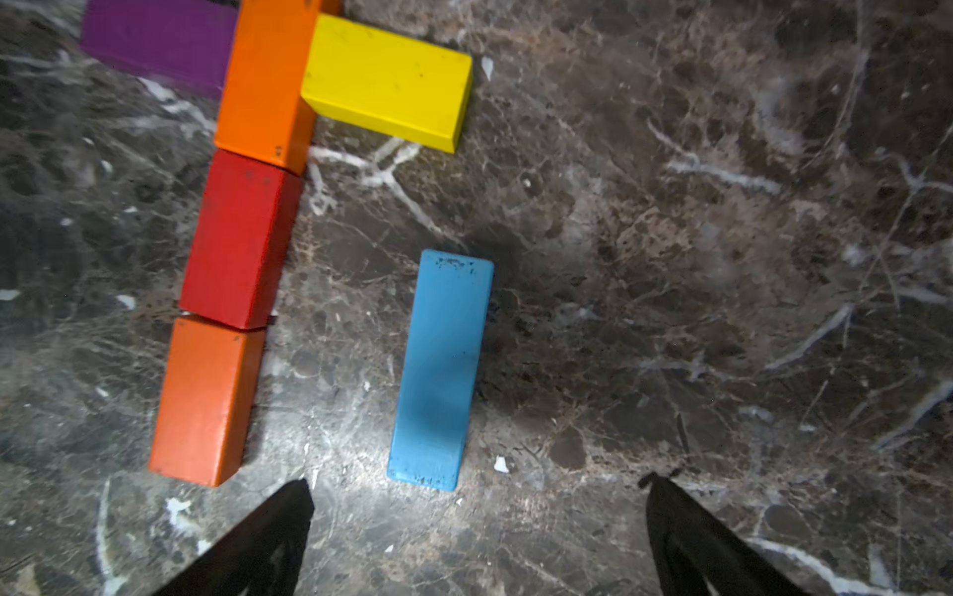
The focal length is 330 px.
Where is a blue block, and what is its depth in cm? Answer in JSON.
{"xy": [441, 369], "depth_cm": 13.1}
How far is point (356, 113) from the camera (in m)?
0.129
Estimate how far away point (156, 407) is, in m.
0.150
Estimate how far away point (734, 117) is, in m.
0.138
